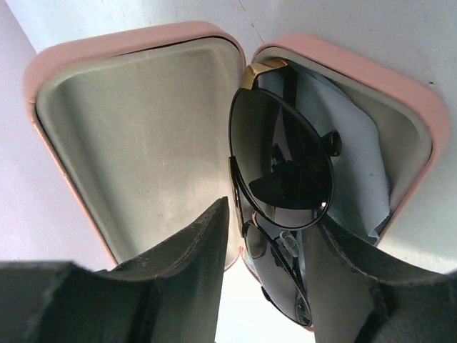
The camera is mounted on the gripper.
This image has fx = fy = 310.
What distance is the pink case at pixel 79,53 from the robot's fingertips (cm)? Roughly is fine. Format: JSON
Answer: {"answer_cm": 10}
